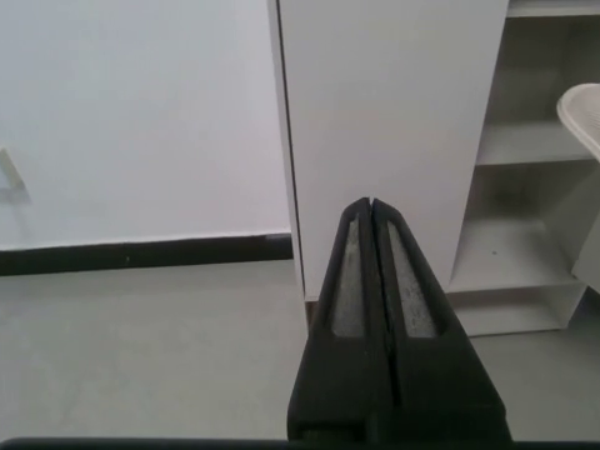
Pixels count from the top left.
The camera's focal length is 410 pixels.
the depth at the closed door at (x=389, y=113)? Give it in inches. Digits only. 16
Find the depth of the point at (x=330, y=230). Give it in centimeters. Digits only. 50
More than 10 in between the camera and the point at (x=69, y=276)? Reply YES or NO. YES.
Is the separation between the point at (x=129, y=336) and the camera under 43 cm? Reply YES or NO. NO.
